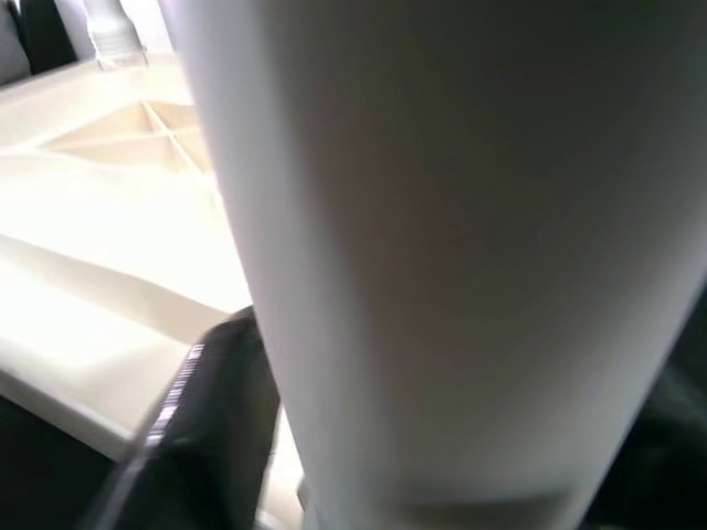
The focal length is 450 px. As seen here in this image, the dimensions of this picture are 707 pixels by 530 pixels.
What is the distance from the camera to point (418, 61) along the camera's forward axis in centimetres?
4.2

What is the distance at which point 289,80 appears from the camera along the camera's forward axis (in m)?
0.046

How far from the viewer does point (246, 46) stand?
0.150 feet

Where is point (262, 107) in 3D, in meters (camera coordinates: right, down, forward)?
(-0.010, -0.017, 0.050)

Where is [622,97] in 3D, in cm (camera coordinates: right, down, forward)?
(2.6, -1.6, 4.3)

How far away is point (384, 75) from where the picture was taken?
43 millimetres

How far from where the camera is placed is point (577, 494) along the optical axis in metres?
0.060

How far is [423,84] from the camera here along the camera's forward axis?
4.3cm

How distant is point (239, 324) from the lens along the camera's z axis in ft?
0.229

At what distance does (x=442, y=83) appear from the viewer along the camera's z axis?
0.140ft

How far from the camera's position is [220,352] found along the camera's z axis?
6.5 centimetres
